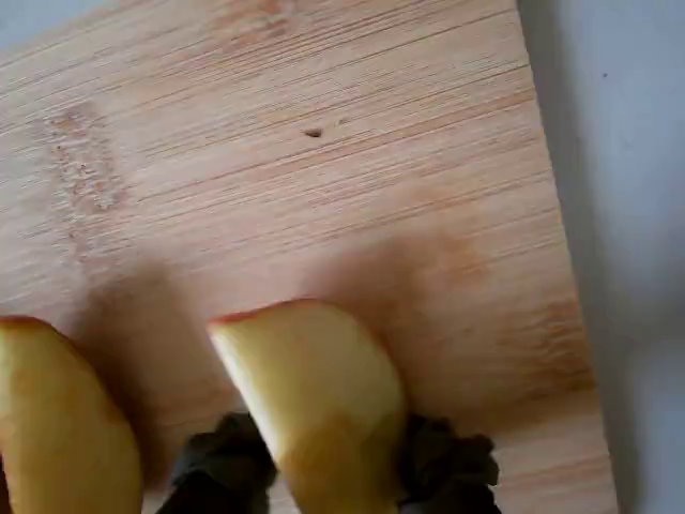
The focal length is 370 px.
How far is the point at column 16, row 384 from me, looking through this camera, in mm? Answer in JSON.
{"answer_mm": 102}
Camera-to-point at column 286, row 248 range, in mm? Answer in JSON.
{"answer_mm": 117}
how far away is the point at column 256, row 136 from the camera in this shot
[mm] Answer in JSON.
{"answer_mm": 113}
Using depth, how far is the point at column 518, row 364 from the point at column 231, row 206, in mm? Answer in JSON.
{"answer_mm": 102}
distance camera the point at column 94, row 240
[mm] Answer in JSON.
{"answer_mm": 123}
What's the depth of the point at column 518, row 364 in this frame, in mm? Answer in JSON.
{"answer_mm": 115}
